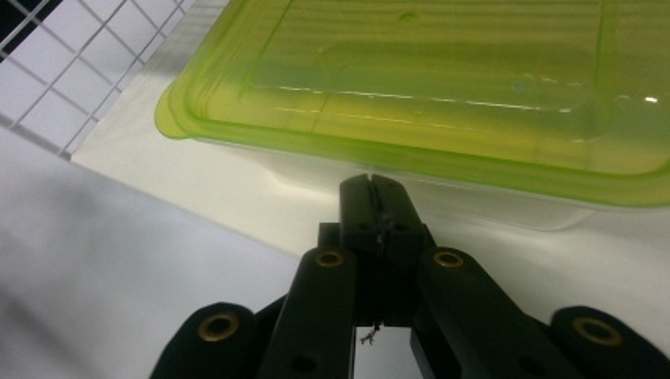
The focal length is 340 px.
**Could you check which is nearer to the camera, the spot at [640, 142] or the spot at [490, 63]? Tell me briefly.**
The spot at [640, 142], by the look of it.

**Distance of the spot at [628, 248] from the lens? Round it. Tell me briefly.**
Around 10 cm.

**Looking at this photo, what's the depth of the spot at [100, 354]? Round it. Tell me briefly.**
Roughly 15 cm from the viewpoint.

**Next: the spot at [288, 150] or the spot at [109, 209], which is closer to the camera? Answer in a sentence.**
It looks like the spot at [288, 150] is nearer.

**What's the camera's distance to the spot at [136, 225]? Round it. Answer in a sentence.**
It's 19 cm away.

